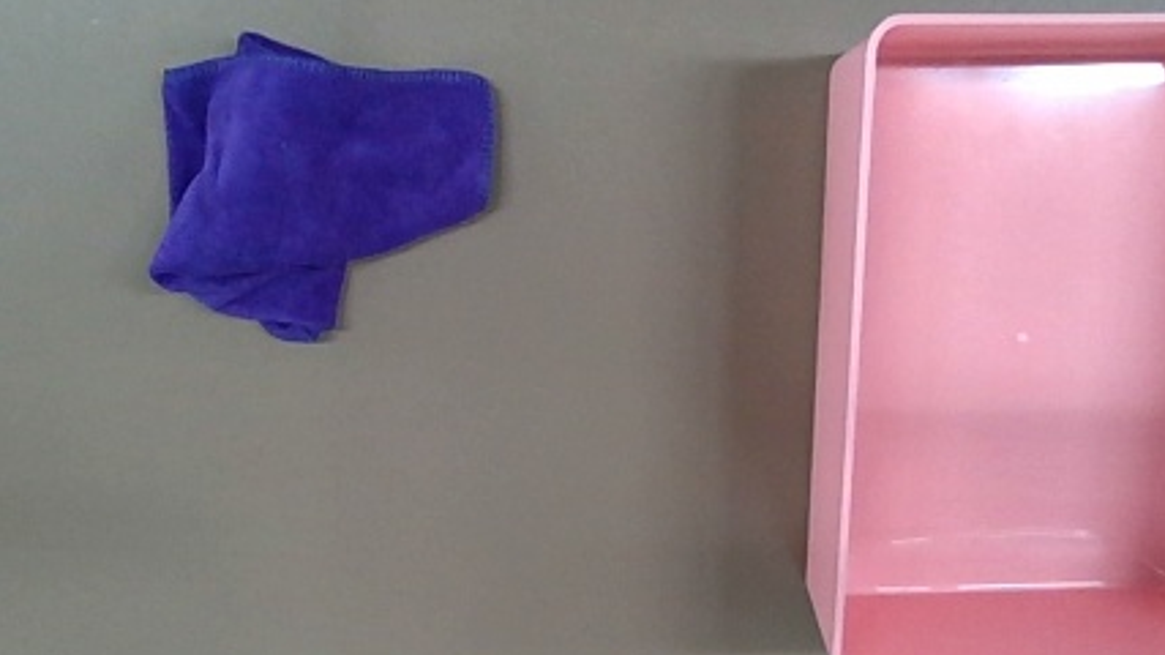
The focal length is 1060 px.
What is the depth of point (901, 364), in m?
0.578
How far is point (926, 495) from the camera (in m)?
0.600
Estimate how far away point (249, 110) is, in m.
0.504
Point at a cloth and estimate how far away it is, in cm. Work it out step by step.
Location: (315, 176)
Edges: (166, 168), (465, 222)
Span in pixels = √((465 − 166)² + (222 − 168)²) = 304 px
True span ≈ 15.5 cm
Depth = focal length × true span ÷ span in pixels = 1060 × 15.5 ÷ 304 = 54.0 cm
